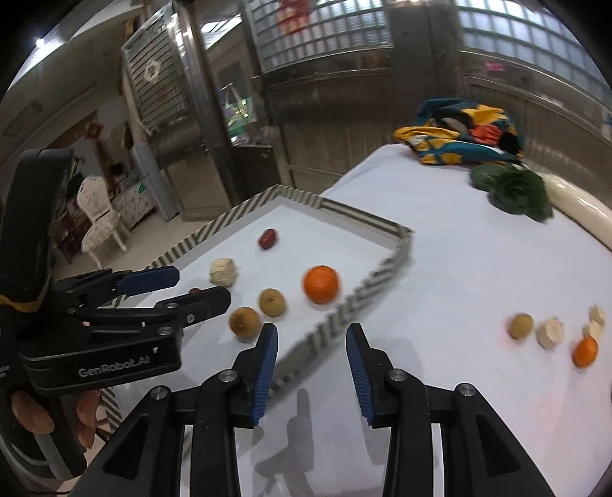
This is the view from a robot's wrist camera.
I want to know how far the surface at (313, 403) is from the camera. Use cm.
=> 15.4 centimetres.
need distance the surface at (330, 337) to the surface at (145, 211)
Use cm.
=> 342.3 centimetres.
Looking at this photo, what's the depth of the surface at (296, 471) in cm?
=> 11.7 centimetres.
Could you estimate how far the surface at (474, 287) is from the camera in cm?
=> 19.3 centimetres.
